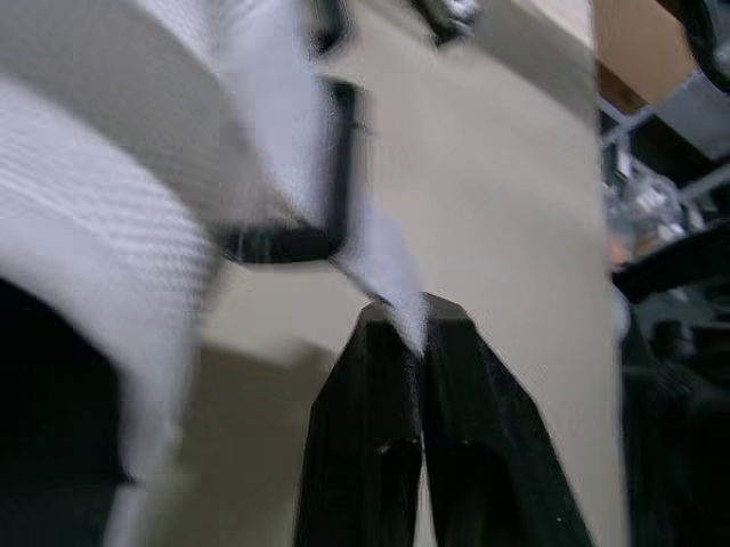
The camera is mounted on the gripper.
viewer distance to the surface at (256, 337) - 11.1 cm.
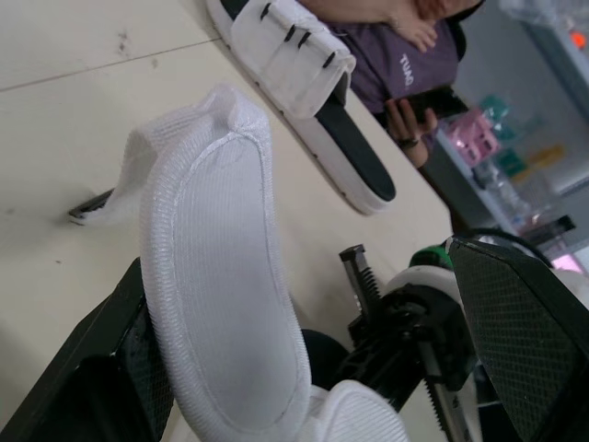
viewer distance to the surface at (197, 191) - 7.3 cm.
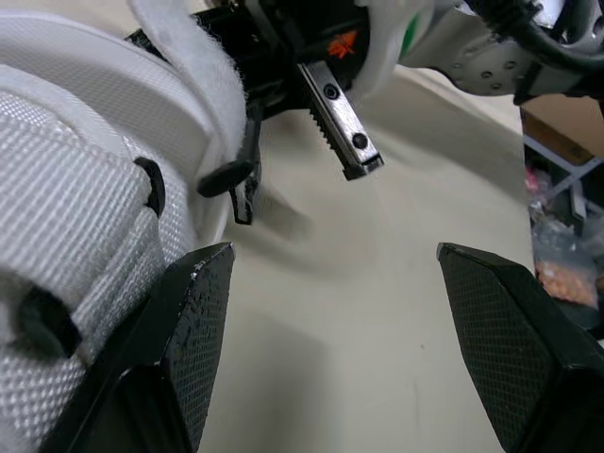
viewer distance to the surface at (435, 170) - 22.3 cm.
